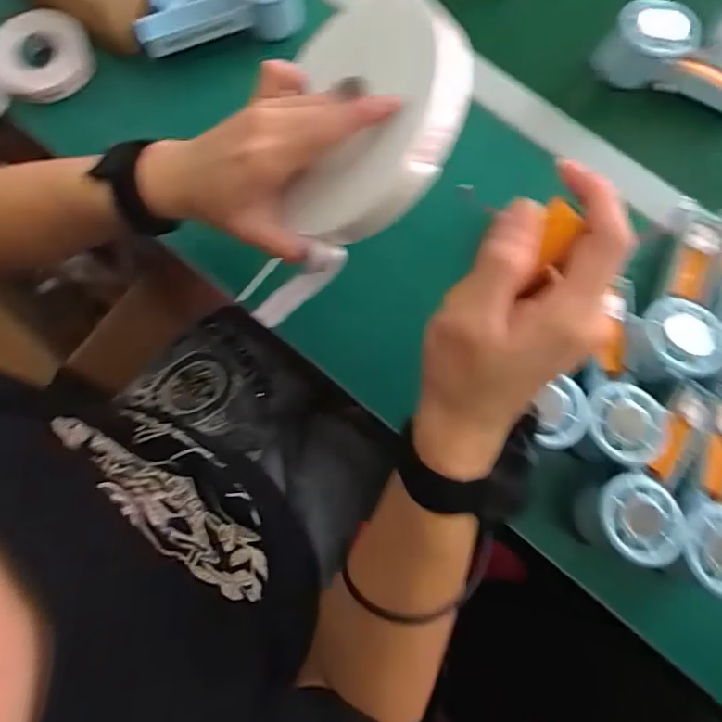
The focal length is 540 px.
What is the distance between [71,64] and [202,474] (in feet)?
1.347

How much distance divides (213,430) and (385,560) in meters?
0.247

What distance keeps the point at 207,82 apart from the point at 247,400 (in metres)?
0.329

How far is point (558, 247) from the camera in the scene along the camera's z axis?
23.1cm

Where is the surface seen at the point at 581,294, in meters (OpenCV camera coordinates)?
(0.090, -0.028, 0.220)

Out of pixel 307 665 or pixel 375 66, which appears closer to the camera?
pixel 375 66

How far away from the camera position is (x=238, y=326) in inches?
21.79

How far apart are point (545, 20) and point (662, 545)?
0.833 meters

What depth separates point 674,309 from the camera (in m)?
0.428

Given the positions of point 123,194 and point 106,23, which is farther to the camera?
point 106,23

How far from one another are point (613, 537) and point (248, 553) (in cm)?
26.6

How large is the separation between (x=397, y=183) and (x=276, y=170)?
69 mm

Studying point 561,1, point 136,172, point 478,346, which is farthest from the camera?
point 561,1

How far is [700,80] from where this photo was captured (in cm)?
47.4

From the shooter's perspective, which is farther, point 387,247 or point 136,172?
point 387,247

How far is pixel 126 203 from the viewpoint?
33.8 cm

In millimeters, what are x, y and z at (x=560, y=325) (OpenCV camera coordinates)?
(82, -16, 222)

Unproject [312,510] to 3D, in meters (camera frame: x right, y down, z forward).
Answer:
(-0.044, 0.131, 0.497)

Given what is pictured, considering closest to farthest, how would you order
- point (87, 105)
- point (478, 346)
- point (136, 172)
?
point (478, 346) → point (136, 172) → point (87, 105)

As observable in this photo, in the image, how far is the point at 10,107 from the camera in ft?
1.591

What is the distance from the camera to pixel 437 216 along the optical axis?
54.4cm

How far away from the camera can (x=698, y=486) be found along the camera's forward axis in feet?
1.428

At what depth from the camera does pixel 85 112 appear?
0.510 metres
